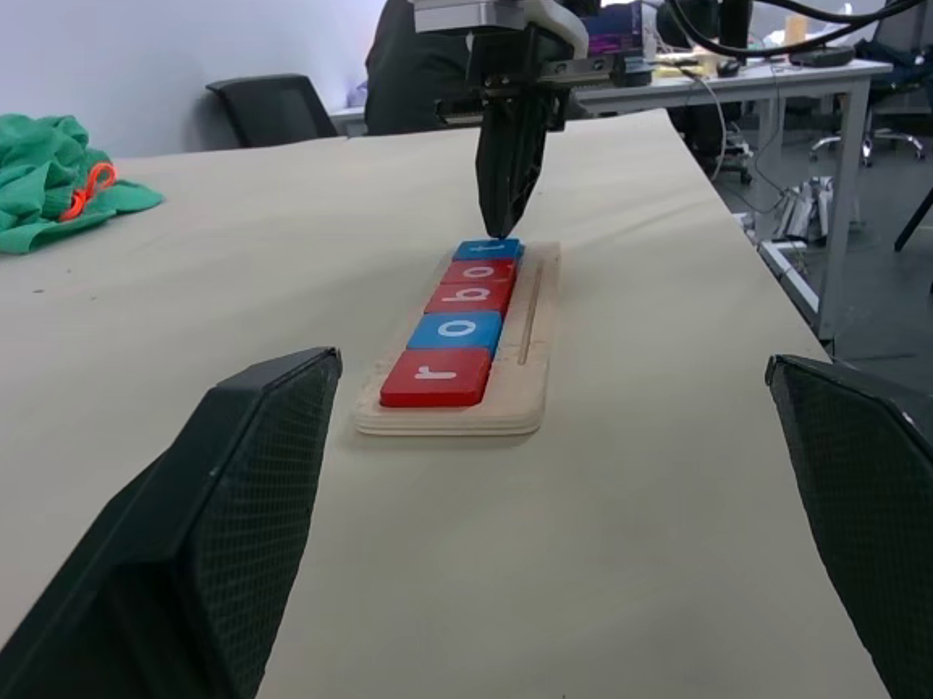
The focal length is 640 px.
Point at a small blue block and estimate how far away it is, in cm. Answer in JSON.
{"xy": [440, 330], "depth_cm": 23.6}
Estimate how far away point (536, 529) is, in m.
0.153
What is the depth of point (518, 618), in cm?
13.0
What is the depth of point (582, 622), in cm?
12.7
